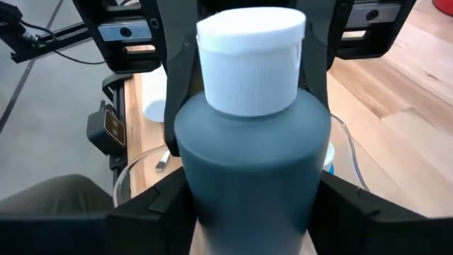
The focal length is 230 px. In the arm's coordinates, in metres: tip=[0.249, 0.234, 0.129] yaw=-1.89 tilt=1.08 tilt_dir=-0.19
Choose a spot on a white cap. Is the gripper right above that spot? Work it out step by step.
White cap: at (249, 37)
Where the gripper would land: (248, 167)
Error right in the picture: about 0.011 m
Error up in the picture: about -0.010 m, after correcting for the viewing angle (in raw pixels, the point is above the landing spot)
Picture right, in the arm's axes = (cos(yaw), sin(yaw)) = (cos(-1.89), sin(-1.89)) = (-0.314, -0.949)
Picture up, in the arm's axes = (-sin(yaw), cos(yaw)) = (0.949, -0.314)
Move = error right * picture right + error up * picture up = 0.011 * (-0.314, -0.949) + (-0.010) * (0.949, -0.314) = (-0.013, -0.007) m
Target = tip + move = (0.249, 0.234) + (-0.013, -0.007) = (0.236, 0.227) m
Length of the move = sqrt((-0.013)^2 + (-0.007)^2) = 0.015 m
Lined up (within 0.02 m)? 0.015 < 0.02, so yes
